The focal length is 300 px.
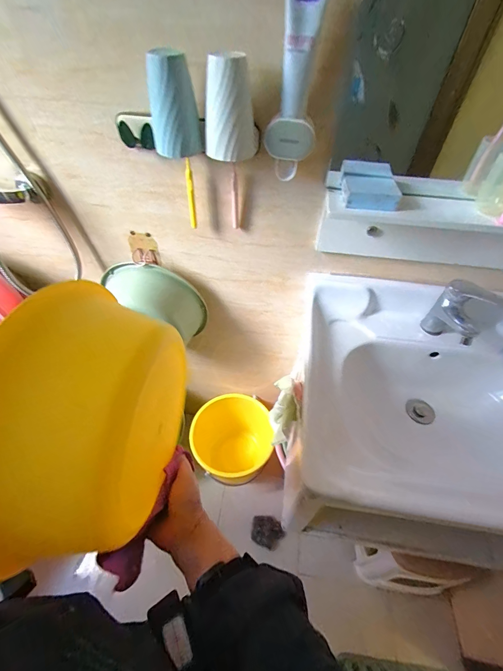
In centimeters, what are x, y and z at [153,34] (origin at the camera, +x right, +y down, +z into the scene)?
(-15.2, -46.2, 45.7)

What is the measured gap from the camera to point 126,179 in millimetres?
623

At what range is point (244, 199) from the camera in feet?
1.993

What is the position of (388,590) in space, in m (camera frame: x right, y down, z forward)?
(0.440, 0.818, 0.954)

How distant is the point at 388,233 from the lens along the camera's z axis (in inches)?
24.05

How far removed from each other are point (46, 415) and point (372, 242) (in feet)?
2.082

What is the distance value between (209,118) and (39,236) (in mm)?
561

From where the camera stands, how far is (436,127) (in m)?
1.672

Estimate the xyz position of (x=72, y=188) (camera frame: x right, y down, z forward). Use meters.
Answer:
(-0.382, -0.313, 0.633)

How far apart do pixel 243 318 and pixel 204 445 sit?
712 mm

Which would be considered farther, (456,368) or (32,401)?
(456,368)

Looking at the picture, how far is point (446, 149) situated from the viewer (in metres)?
1.698

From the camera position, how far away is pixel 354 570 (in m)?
0.988

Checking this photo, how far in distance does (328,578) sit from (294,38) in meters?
1.361

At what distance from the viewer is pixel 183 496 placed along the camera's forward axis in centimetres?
36.8

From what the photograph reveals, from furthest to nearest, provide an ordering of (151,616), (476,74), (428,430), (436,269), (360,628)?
(476,74) > (360,628) > (428,430) > (436,269) > (151,616)

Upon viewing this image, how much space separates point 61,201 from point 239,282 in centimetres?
44.1

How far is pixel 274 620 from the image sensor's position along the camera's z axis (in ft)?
0.876

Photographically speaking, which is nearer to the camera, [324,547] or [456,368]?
[456,368]

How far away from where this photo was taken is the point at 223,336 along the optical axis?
3.247 feet

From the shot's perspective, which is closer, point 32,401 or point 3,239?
point 32,401

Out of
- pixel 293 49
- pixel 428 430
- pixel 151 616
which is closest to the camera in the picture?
pixel 151 616

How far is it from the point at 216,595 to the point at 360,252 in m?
0.632
